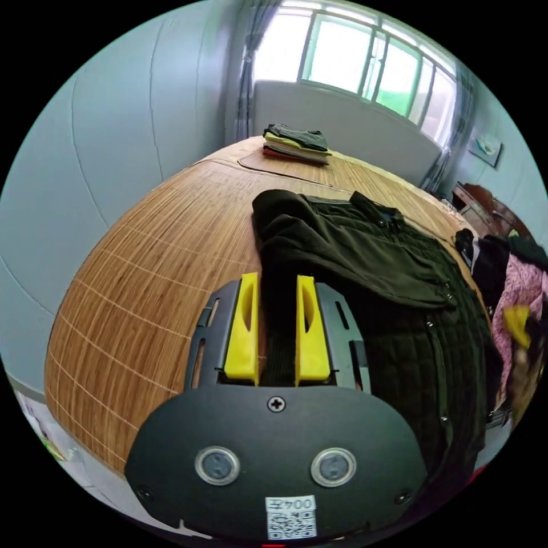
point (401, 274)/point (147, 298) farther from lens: Point (401, 274).
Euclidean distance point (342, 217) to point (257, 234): 8.4 inches.
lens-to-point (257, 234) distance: 11.6 inches.
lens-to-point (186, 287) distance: 8.4 inches.
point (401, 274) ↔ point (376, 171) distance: 42.8 inches.
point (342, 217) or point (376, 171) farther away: Point (376, 171).
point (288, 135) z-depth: 23.4 inches.
